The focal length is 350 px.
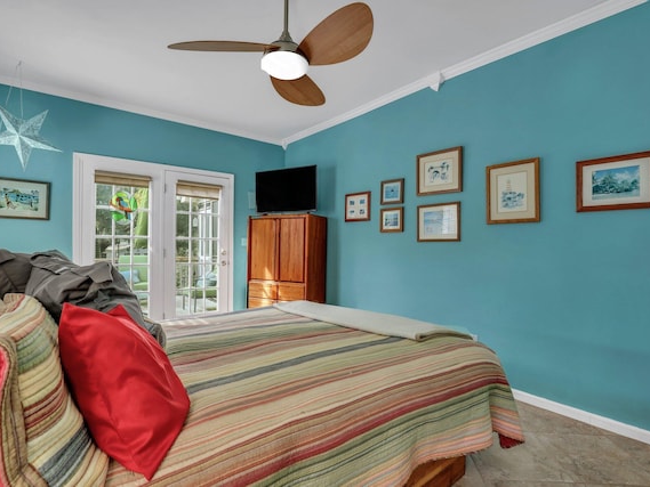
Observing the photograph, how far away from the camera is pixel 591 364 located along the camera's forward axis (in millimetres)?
2224

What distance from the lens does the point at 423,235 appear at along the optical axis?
327cm

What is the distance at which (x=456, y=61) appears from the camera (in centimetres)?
291

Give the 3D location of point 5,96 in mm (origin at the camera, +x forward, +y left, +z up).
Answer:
(3282, 2933, 1354)

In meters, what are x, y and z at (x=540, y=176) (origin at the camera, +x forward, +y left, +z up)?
(2.48, -1.57, 0.49)

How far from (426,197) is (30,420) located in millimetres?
3114

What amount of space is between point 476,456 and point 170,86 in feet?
12.8

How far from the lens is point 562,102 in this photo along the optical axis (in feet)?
7.81

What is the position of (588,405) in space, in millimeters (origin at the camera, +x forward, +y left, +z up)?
(2228, -1739, -1068)

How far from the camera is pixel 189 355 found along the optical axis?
1.48 m

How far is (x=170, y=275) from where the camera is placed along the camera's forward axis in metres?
4.20

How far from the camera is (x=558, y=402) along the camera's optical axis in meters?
2.37

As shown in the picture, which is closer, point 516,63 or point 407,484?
point 407,484

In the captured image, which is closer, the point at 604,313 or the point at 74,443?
the point at 74,443

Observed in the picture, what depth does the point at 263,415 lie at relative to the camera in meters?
0.99

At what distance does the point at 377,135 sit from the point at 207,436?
3453mm

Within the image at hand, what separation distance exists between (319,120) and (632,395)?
12.8ft

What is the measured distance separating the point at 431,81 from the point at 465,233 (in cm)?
143

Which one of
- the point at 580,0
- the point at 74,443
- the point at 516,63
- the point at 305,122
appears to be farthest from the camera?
the point at 305,122

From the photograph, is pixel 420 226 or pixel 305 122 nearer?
pixel 420 226

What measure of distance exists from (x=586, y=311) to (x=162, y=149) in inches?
173

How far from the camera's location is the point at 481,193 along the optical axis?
284 centimetres

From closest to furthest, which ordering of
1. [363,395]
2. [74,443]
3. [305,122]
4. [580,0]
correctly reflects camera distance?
[74,443], [363,395], [580,0], [305,122]
